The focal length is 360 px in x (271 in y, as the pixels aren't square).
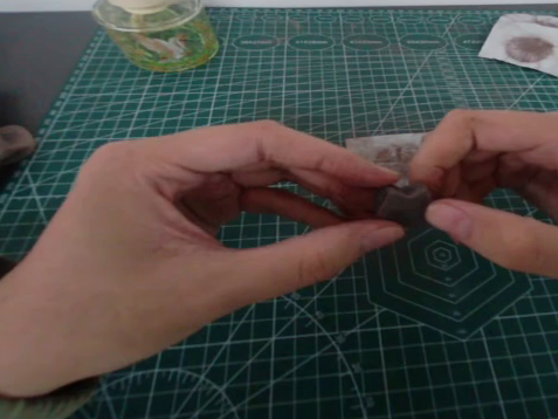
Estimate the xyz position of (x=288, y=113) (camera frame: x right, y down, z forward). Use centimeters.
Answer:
(0.4, -8.9, 25.5)

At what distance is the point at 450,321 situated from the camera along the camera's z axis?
19.4 cm

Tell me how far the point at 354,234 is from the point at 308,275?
0.02m

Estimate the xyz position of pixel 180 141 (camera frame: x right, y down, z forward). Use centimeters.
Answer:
(-3.2, -2.9, 12.5)

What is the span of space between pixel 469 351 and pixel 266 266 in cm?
13.2

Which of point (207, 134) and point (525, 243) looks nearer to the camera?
point (525, 243)

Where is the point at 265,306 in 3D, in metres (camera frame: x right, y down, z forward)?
(-0.004, 0.061, 0.212)

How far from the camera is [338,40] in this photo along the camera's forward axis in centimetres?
27.8

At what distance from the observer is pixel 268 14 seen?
29.8 centimetres

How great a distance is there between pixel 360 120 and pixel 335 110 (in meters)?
0.02

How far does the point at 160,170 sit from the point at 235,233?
7.9 centimetres

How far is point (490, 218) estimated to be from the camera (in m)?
0.11

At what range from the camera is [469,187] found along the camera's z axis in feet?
0.51

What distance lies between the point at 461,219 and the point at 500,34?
0.862ft

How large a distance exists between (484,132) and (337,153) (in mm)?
55

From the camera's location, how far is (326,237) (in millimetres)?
125

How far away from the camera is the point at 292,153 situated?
0.12 metres

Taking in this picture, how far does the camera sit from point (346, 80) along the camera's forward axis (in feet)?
0.85

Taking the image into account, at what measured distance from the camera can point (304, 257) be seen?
0.12m
